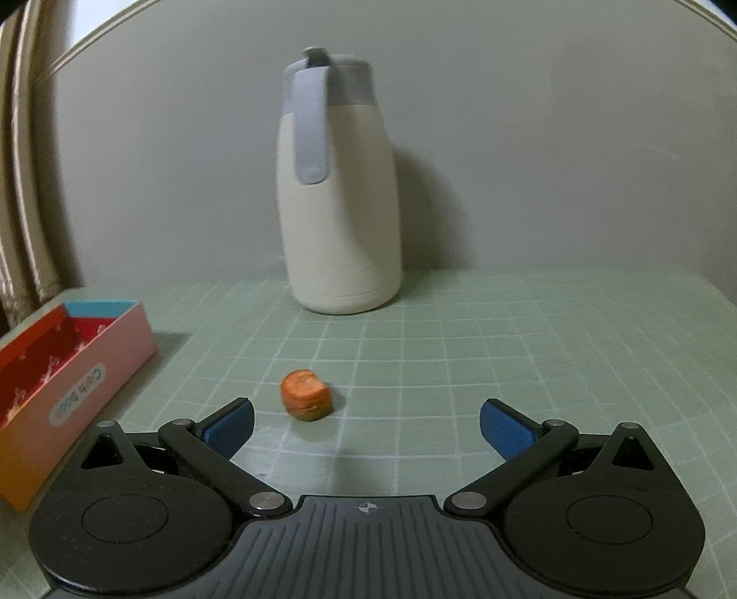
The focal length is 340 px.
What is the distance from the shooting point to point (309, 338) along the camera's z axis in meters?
0.326

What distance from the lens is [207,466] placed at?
67mm

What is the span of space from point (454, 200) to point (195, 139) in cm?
40.5

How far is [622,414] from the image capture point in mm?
193

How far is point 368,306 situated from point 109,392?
275 mm

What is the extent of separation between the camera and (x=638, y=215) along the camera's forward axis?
1.266 ft

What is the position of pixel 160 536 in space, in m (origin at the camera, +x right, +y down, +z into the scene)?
(-0.034, 0.036, 0.041)

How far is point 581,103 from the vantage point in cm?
33.5

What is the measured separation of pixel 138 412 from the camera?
0.237 m

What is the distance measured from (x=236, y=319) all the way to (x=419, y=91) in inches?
14.47

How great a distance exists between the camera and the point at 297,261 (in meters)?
0.349

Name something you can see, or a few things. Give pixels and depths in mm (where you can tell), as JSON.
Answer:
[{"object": "box", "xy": [69, 369]}, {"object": "orange chunk", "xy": [305, 395], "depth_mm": 220}, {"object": "white jug", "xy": [339, 203], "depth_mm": 300}]

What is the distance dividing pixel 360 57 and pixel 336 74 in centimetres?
16.3

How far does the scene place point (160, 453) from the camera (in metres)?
0.076

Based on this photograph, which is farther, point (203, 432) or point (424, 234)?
point (424, 234)

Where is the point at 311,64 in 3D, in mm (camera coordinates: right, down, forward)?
(-49, -232, 248)

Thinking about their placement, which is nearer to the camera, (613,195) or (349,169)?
(349,169)

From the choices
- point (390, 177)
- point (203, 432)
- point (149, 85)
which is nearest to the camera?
point (203, 432)
